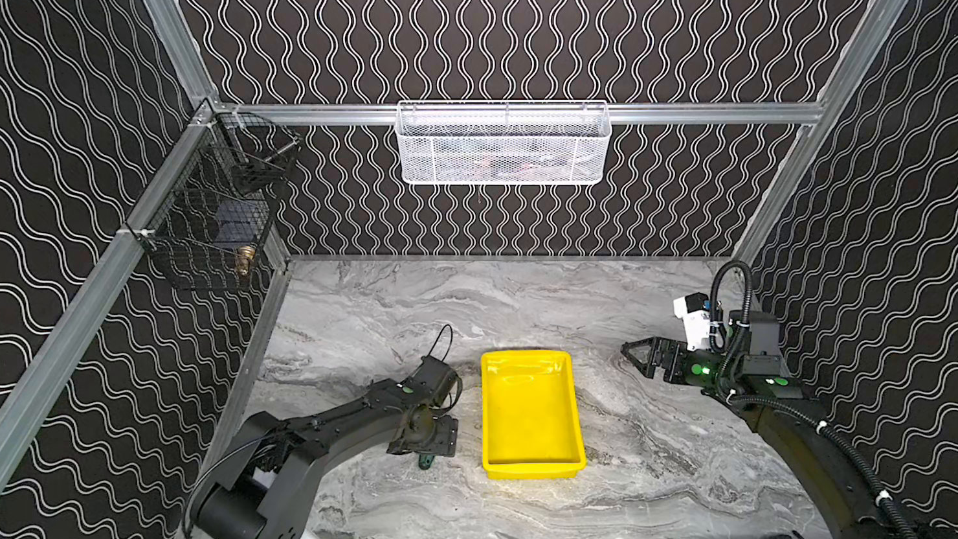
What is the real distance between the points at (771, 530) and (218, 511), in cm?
85.3
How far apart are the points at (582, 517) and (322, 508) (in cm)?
45.7
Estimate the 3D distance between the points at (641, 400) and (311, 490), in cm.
70.5
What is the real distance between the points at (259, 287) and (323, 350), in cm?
28.0
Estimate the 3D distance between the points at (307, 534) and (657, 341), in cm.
54.2
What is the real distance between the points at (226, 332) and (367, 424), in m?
0.62
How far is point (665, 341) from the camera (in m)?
0.75
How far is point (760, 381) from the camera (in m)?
0.61
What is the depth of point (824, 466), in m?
0.50
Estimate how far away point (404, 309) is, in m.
1.13
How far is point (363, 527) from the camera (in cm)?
83.6
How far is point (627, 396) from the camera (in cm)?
98.9
